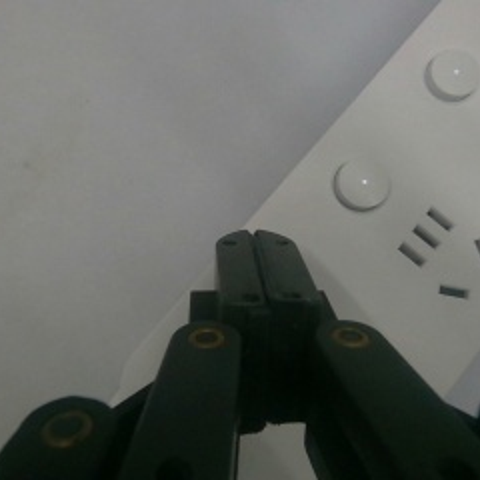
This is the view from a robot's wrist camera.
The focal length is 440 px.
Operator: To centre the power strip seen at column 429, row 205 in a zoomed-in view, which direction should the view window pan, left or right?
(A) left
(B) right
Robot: B
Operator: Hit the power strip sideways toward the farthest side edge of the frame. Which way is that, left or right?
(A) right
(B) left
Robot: B
